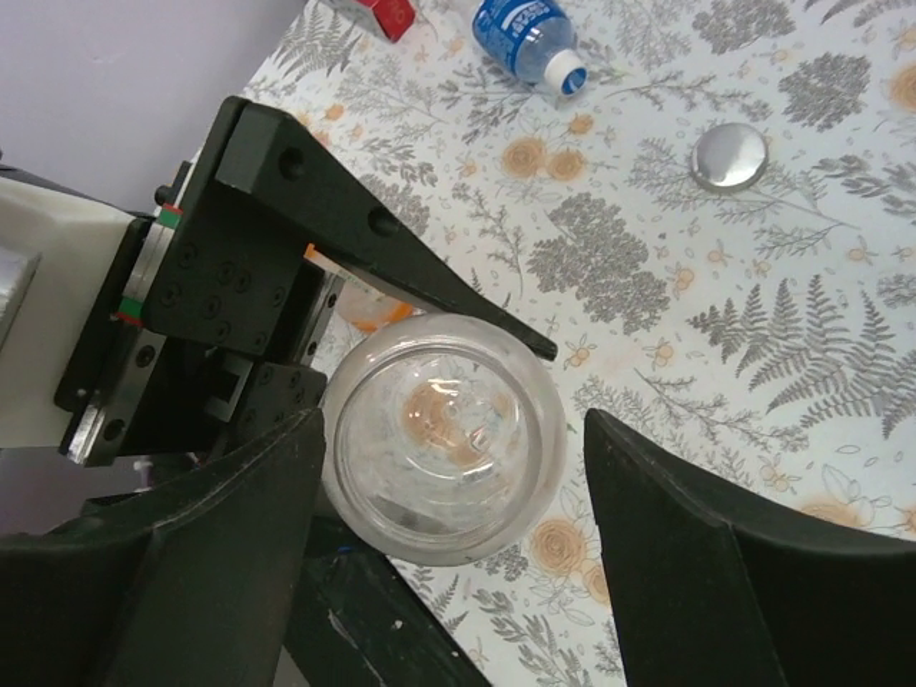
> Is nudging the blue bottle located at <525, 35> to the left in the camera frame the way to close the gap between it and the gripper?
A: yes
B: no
A: yes
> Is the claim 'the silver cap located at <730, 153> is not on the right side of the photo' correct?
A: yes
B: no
B: no
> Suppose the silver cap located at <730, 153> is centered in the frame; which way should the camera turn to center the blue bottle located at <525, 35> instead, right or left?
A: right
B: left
B: left
